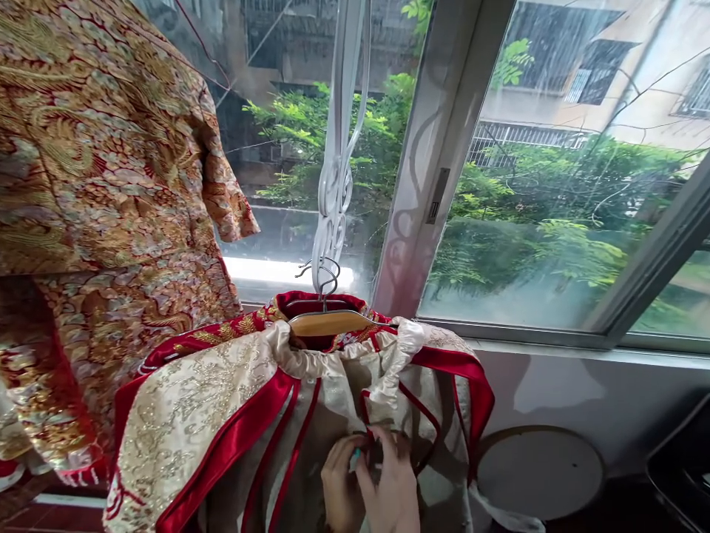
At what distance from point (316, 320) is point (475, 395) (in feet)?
1.017

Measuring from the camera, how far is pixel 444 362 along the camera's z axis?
0.342 metres

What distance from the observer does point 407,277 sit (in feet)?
2.398

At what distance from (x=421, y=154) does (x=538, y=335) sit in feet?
3.007

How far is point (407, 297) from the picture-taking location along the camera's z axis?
76.3 cm

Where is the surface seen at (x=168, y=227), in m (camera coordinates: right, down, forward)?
(-0.326, -0.090, 0.423)

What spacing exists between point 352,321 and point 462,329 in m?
0.697

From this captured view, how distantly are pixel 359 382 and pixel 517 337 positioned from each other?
0.714m

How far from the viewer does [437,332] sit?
1.138 ft

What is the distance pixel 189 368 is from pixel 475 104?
32.54 inches

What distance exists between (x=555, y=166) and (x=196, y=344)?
312.1 cm

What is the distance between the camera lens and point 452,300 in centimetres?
78.9

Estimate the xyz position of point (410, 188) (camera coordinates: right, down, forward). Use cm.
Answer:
(14.7, -27.0, 61.2)

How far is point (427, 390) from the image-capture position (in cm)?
33.8

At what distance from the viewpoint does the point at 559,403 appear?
37.76 inches

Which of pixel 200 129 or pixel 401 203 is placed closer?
pixel 200 129

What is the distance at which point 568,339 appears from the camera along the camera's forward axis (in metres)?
0.852

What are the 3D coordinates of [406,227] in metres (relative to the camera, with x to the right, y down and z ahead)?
(0.147, -0.145, 0.661)

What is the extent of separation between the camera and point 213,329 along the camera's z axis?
33.4 cm
